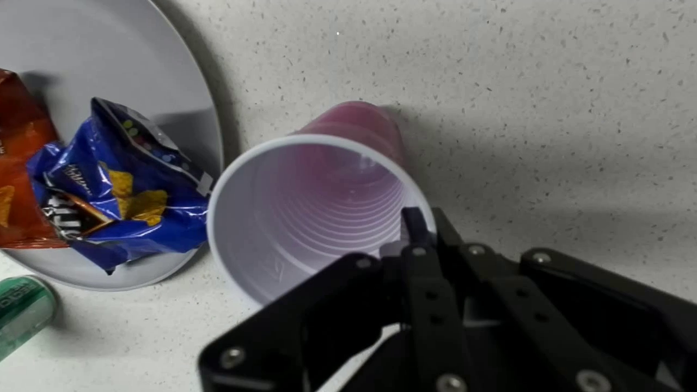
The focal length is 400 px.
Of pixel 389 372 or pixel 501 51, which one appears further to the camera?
pixel 501 51

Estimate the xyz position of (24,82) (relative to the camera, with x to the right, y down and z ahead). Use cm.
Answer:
(-25.0, -8.3, 30.4)

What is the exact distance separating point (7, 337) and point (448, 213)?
370 millimetres

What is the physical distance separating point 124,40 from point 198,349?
0.882 ft

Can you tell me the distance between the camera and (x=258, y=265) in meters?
0.18

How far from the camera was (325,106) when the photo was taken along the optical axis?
27.6cm

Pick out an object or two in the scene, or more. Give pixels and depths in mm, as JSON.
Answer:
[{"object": "cup", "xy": [326, 202], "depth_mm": 235}]

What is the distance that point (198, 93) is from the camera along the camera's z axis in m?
0.28

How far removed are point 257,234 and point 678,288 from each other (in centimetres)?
29.1

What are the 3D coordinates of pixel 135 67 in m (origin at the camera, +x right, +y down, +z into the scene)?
(-0.156, -0.089, 0.286)

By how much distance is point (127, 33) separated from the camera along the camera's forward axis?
278 millimetres

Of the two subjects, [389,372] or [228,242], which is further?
[228,242]

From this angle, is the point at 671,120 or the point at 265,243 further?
the point at 671,120

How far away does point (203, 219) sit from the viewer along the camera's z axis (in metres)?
0.28

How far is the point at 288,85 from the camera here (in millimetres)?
275

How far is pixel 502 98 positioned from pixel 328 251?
0.15 m

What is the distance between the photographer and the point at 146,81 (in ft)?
0.94

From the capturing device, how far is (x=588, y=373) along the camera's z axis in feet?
0.23
